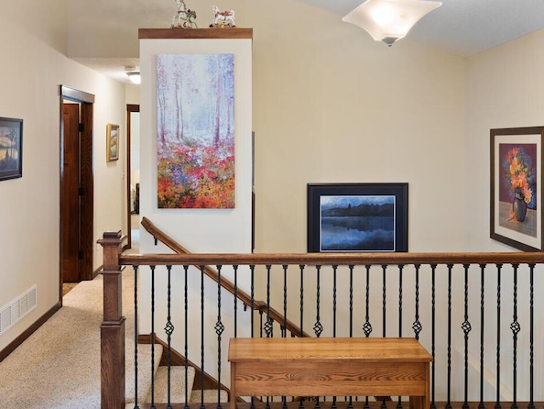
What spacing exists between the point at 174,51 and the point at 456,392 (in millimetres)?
4016

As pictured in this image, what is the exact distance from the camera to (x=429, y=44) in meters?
5.97

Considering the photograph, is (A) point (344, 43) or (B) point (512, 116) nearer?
(B) point (512, 116)

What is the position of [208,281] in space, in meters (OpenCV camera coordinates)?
(-0.47, 0.57, 4.85)

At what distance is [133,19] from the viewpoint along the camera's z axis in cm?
578

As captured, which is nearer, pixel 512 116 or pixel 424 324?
pixel 512 116

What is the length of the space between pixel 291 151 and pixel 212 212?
1.45 meters

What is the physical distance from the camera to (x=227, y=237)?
4.86m

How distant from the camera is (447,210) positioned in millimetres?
6124

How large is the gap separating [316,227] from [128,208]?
390cm

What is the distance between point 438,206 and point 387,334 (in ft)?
4.18

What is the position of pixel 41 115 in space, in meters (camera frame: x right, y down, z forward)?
(-1.85, -0.72, 5.23)

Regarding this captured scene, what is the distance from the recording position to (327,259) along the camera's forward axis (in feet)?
11.0

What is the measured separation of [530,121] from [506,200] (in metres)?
0.73

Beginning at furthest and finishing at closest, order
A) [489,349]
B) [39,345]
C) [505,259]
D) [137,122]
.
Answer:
[137,122], [489,349], [39,345], [505,259]

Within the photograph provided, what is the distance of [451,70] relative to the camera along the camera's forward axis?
604cm

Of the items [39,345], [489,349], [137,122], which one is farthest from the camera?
[137,122]

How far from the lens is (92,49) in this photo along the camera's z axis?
5835 mm

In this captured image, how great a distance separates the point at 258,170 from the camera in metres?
6.04

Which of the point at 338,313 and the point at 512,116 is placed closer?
the point at 512,116

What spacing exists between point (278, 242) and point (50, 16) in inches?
109

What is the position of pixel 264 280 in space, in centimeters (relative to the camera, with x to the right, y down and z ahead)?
(-7, 70, 605)

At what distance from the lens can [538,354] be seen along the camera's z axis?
4728 mm
